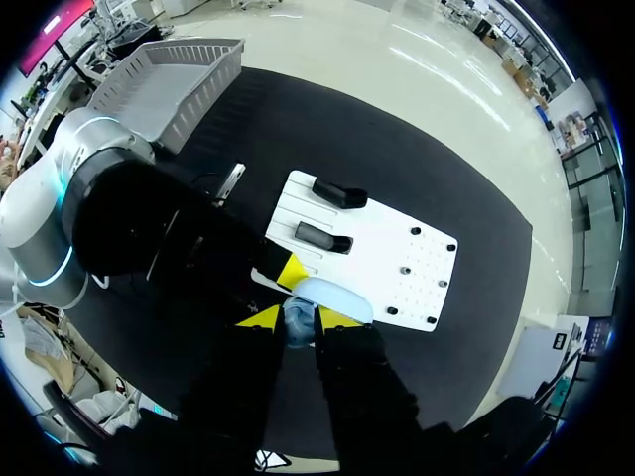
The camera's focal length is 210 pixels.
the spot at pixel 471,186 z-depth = 31 cm
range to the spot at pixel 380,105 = 35 cm
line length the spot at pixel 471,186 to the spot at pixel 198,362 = 56 cm
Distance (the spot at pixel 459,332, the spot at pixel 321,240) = 31 cm
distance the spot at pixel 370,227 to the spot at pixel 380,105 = 26 cm
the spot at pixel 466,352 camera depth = 27 cm
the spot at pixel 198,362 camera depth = 23 cm
